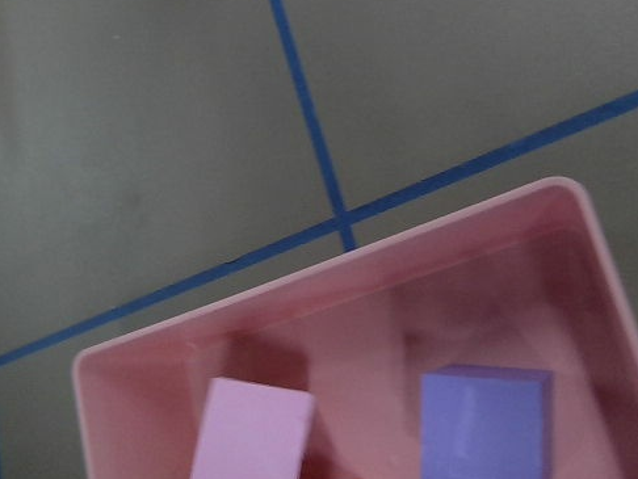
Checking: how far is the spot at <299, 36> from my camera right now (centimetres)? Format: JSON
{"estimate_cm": 46.4}
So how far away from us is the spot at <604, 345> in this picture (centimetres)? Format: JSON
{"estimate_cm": 34.8}
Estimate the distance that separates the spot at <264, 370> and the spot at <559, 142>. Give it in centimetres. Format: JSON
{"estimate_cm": 25.5}
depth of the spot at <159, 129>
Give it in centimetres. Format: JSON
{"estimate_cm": 52.0}
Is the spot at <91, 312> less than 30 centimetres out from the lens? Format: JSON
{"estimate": false}
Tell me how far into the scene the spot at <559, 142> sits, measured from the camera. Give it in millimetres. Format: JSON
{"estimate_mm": 371}
